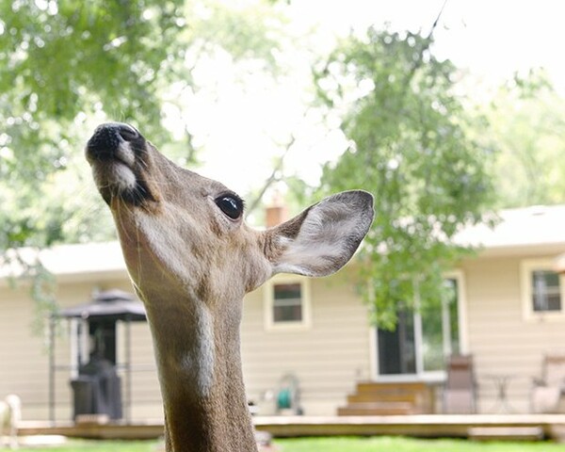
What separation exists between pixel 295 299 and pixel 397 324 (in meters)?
2.00

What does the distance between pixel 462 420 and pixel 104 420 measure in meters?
5.91

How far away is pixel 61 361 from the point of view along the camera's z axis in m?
22.1

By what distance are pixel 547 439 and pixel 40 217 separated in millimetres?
10252

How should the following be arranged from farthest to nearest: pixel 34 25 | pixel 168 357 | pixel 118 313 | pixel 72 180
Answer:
1. pixel 72 180
2. pixel 118 313
3. pixel 34 25
4. pixel 168 357

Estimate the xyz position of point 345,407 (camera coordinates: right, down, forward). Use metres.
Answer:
(1.03, 2.99, 18.39)

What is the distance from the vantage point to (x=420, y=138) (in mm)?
9078

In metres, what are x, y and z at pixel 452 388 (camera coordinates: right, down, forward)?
(2.79, 2.66, 18.30)

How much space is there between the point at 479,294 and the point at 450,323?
82cm

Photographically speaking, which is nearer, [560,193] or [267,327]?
[267,327]

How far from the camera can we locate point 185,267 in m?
2.23

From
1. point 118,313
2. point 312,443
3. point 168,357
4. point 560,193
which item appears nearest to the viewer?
point 168,357

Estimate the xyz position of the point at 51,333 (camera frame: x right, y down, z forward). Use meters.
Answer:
(-4.13, 1.93, 19.92)

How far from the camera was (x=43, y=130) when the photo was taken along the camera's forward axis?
10.2 m

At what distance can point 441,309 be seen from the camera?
19453 millimetres

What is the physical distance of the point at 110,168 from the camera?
2.09m

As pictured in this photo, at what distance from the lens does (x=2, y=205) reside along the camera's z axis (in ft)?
69.4

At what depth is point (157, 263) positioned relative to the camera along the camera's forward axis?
85.6 inches

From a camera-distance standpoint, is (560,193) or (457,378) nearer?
(457,378)

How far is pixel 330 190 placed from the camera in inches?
338

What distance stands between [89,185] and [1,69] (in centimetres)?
598

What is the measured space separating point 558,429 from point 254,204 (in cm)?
723
